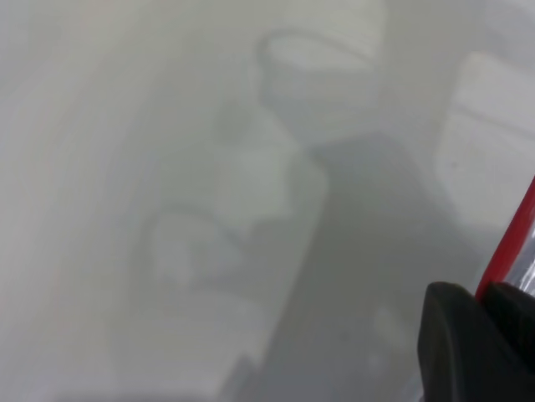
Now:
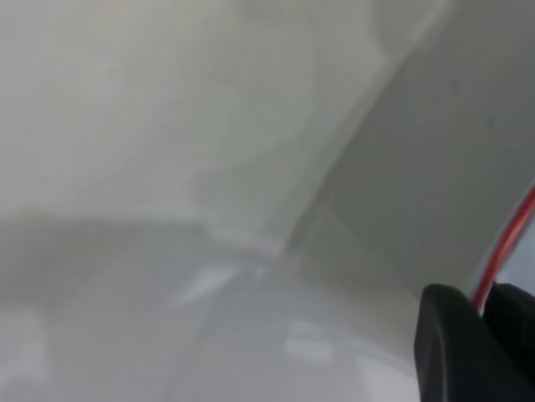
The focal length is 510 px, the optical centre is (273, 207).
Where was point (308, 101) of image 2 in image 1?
out of view
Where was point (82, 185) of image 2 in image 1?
out of view
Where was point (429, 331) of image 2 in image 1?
on the gripper
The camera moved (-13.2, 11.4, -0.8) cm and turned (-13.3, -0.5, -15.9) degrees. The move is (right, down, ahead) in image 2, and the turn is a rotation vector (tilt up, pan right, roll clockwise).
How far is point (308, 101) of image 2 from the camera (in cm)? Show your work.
Match in image 1: out of view, so can't triangulate
Depth by eye ≈ 24.3 cm
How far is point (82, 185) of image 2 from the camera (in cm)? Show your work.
Match in image 1: out of view, so can't triangulate
Depth by eye ≈ 21.0 cm
